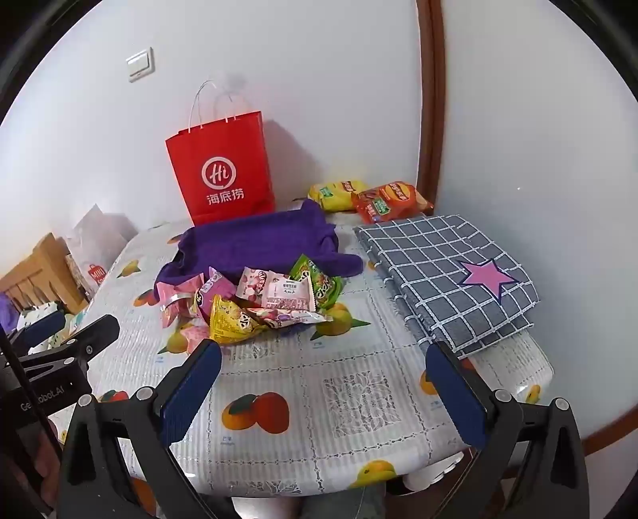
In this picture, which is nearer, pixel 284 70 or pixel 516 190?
pixel 516 190

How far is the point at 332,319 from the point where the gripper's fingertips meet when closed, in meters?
0.210

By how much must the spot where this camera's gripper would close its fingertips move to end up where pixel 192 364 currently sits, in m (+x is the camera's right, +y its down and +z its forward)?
(-0.055, 0.001, -0.044)

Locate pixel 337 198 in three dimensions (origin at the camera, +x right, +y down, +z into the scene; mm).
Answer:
(35, -186, 603)

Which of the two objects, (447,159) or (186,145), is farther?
(447,159)

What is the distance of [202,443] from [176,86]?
0.759 meters

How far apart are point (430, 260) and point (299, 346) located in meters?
0.269

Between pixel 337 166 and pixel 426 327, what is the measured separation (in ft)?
1.774

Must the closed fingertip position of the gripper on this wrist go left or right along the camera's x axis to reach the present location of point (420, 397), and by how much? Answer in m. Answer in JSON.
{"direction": "right", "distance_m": 0.115}

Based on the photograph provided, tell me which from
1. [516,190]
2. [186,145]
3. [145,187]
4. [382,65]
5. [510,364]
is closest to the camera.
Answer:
[510,364]

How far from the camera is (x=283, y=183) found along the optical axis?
2.232 ft

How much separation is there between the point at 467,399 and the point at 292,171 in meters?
0.695

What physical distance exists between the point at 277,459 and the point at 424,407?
17.6 cm

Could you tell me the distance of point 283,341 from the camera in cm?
32.8

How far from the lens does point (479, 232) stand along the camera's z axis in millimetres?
457

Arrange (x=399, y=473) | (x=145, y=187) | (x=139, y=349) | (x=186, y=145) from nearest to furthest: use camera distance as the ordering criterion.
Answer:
(x=399, y=473), (x=139, y=349), (x=186, y=145), (x=145, y=187)

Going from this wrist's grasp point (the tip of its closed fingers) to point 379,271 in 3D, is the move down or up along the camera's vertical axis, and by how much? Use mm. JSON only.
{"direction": "up", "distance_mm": 37}

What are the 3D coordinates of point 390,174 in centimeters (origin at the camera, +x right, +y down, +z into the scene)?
(21.2, -30.9, 71.9)

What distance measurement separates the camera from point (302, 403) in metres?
0.257

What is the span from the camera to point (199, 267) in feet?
1.554

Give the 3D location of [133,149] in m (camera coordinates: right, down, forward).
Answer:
(-0.558, -0.360, 0.491)

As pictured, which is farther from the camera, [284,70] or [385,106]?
[385,106]

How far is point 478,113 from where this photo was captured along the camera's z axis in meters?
0.413

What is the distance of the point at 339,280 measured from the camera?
40.9cm

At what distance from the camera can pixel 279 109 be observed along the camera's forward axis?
53.7cm

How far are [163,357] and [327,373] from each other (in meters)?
0.252

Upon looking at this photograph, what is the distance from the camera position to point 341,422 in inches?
9.31
